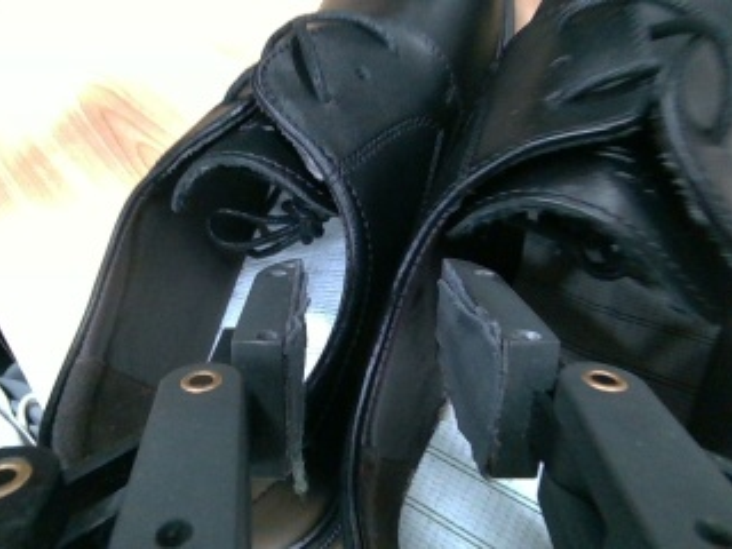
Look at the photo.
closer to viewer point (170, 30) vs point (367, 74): Point (367, 74).
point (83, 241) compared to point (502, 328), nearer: Point (502, 328).
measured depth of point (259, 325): 3 in.
